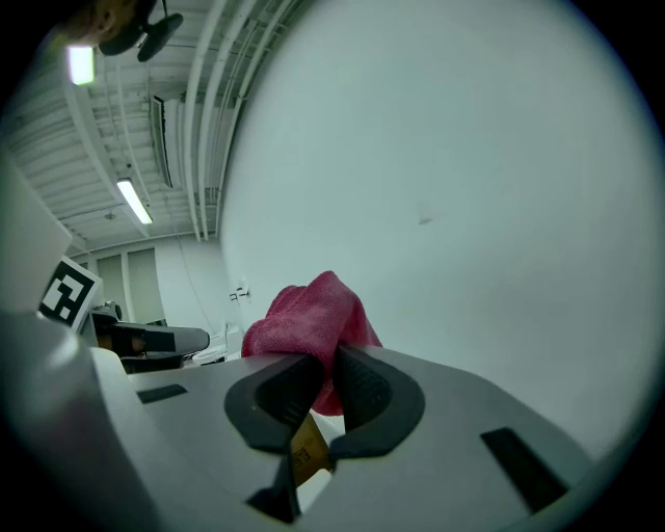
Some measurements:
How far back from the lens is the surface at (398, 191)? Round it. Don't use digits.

Twelve inches

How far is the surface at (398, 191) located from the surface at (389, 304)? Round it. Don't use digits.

Eleven inches

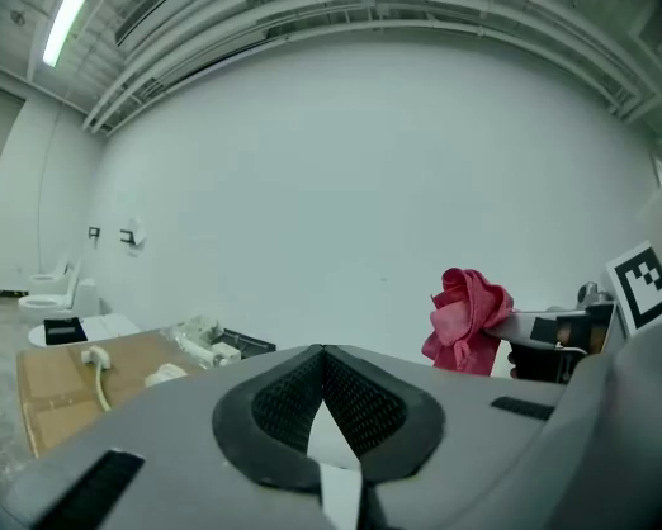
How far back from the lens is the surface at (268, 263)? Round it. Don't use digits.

Thirty-two inches

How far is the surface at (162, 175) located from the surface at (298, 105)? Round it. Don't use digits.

Forty-three inches

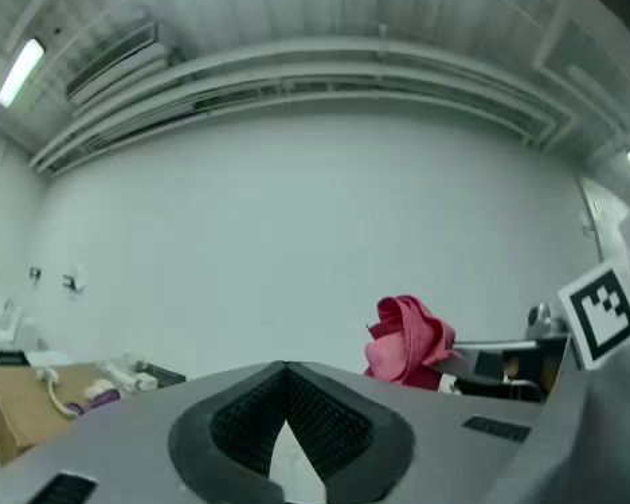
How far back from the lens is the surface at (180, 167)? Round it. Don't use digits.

Fifty inches

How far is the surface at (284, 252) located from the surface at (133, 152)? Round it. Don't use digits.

Seventy-five inches

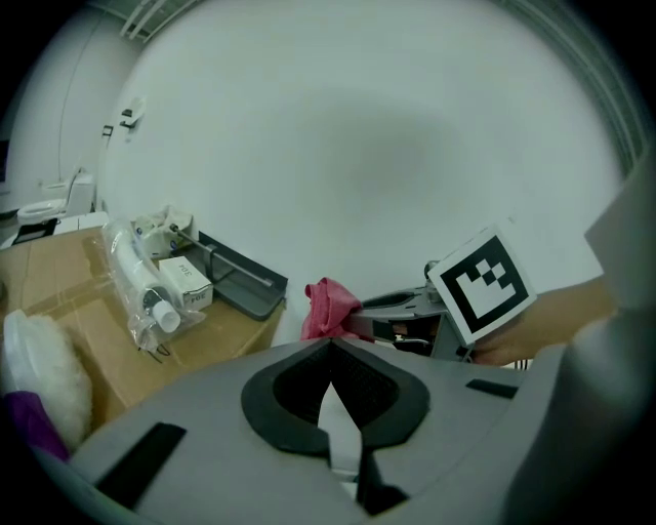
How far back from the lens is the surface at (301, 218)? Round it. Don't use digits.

Twelve inches

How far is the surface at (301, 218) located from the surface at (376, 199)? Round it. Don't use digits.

Six inches

